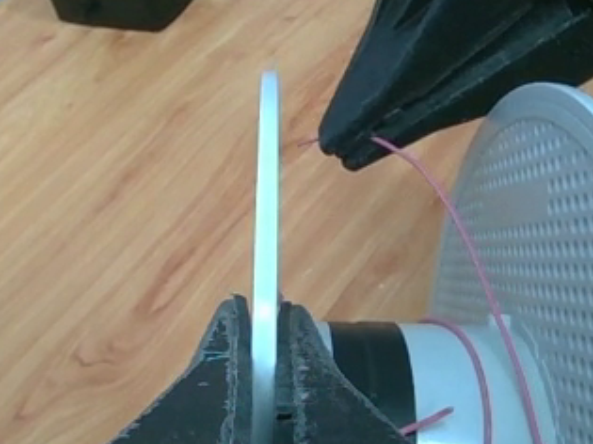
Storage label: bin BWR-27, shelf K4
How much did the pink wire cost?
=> Can't tell from the photo.
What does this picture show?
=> A gripper holds a thin, pale disc edge-on above a wood-grain surface, while another black gripper grasps a pink wire beside a grey perforated disc.
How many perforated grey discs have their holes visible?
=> There is one perforated grey disc with visible holes.
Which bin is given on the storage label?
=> The bin is BWR-27.
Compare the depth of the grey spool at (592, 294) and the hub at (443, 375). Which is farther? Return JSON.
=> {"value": "hub"}
